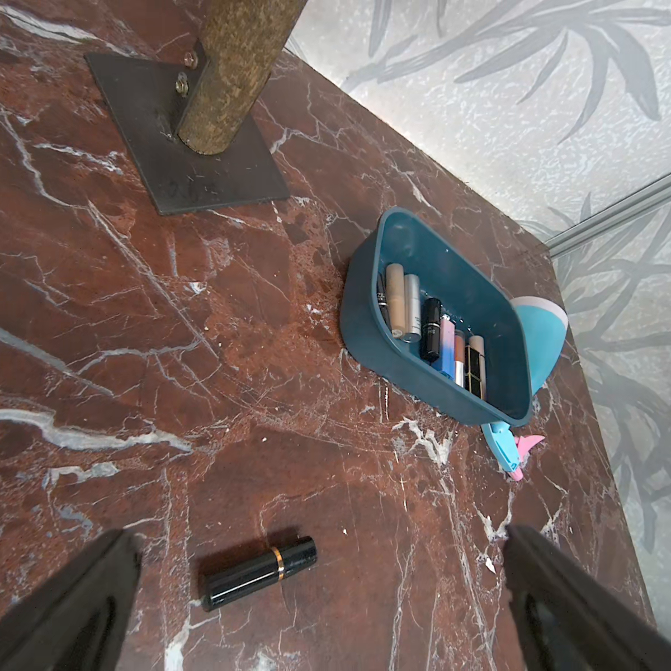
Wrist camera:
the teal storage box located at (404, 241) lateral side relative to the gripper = right
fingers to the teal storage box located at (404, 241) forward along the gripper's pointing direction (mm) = 360
